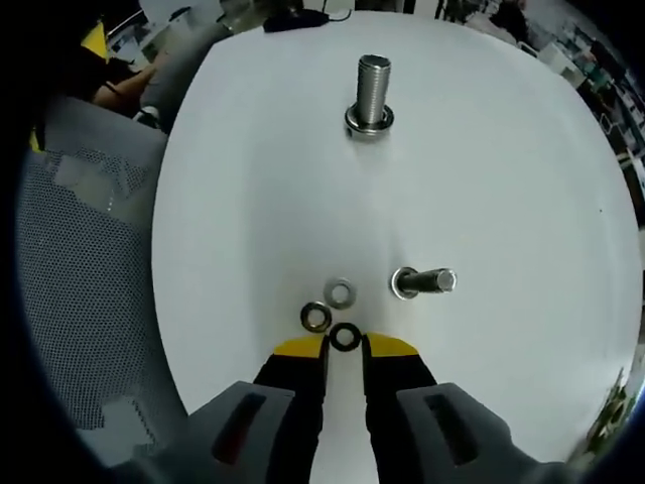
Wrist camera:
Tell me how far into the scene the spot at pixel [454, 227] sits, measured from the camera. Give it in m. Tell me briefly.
The depth of the spot at pixel [454, 227] is 0.131 metres.
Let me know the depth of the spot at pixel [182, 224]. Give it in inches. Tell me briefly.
The spot at pixel [182, 224] sits 5.5 inches from the camera.
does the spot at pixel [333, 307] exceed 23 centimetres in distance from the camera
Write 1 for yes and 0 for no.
0
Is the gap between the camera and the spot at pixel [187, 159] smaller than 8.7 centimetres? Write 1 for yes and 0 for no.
0
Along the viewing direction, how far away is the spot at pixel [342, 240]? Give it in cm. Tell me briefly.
Measured from the camera, the spot at pixel [342, 240] is 13.2 centimetres away.
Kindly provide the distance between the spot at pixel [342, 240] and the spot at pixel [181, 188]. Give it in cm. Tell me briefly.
distance from the spot at pixel [342, 240] to the spot at pixel [181, 188] is roughly 14.9 centimetres
